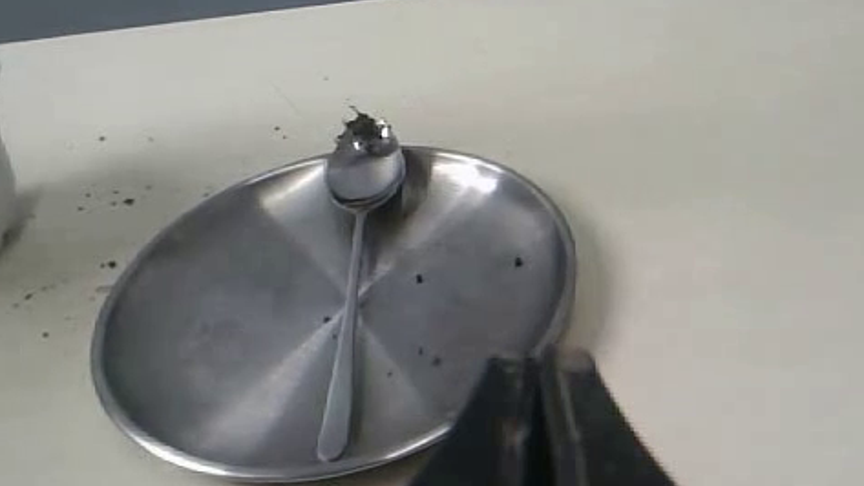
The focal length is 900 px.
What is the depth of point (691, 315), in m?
0.388
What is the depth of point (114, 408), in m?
0.351
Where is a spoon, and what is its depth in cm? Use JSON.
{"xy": [366, 165], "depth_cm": 44.3}
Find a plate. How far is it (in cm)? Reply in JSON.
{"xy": [220, 322], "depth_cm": 40.0}
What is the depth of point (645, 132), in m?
0.509
